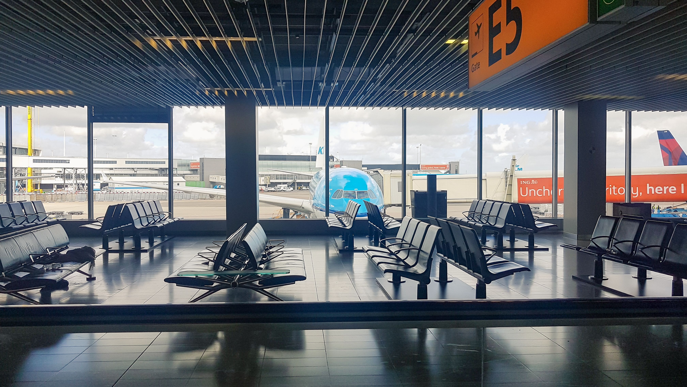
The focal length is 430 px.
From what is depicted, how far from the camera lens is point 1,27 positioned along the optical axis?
16.2ft

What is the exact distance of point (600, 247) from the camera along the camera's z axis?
17.6ft

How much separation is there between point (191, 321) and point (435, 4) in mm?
4705

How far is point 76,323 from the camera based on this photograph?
1.34m

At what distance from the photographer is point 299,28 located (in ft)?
19.2

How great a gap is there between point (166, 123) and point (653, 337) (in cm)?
1052

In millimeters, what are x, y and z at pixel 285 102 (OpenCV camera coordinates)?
(-1348, -2107, 9938)

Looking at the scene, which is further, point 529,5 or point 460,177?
point 460,177

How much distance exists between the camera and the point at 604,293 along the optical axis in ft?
16.5

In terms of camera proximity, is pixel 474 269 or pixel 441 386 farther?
pixel 474 269

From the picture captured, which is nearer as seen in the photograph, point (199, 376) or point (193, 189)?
point (199, 376)

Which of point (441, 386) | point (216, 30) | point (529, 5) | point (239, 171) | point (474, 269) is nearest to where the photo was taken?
point (441, 386)

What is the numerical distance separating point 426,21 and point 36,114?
405 inches

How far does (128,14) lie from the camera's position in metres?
4.77

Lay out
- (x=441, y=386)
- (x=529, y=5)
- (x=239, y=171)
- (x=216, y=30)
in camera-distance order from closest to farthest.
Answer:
(x=441, y=386), (x=529, y=5), (x=216, y=30), (x=239, y=171)

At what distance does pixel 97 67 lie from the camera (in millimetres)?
6797

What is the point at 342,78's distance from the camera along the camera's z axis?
27.8ft

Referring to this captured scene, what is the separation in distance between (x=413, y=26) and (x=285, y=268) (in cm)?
334

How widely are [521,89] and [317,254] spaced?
4999 millimetres

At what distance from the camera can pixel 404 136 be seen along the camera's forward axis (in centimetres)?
1104

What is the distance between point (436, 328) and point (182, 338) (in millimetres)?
2717

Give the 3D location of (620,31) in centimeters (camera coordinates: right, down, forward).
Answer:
(320, -186, 497)

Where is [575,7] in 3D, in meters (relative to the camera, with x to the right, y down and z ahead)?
(1.44, -1.15, 2.67)
